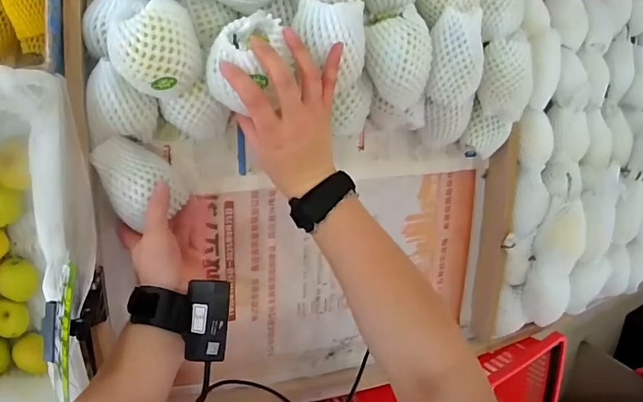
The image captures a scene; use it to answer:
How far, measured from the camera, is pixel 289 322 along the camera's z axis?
1.979 ft

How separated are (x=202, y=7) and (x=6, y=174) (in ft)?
1.011

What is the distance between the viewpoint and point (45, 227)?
1.206 ft

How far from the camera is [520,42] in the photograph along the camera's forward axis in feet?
1.658

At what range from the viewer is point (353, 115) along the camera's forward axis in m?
0.497

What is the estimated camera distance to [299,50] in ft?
1.265

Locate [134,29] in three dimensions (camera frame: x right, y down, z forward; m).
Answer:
(-0.149, -0.141, 0.336)

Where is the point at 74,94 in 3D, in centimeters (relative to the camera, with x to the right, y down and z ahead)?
(-23.5, -10.2, 38.9)

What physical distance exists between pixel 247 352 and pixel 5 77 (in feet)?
1.452

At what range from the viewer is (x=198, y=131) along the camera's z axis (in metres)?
0.451

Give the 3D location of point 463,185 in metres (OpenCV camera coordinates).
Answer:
(0.213, -0.019, 0.665)

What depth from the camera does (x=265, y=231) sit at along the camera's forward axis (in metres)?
0.560

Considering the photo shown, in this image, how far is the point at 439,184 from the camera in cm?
63.6

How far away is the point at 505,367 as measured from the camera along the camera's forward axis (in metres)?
0.699

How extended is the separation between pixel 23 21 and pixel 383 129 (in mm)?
438
